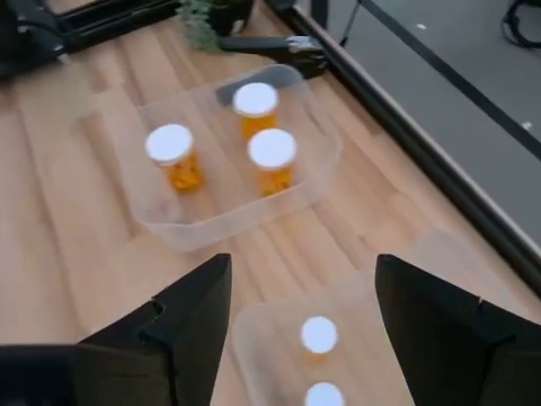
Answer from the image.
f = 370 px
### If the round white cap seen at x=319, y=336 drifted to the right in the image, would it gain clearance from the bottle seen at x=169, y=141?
yes

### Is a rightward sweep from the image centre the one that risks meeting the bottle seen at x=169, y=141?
no

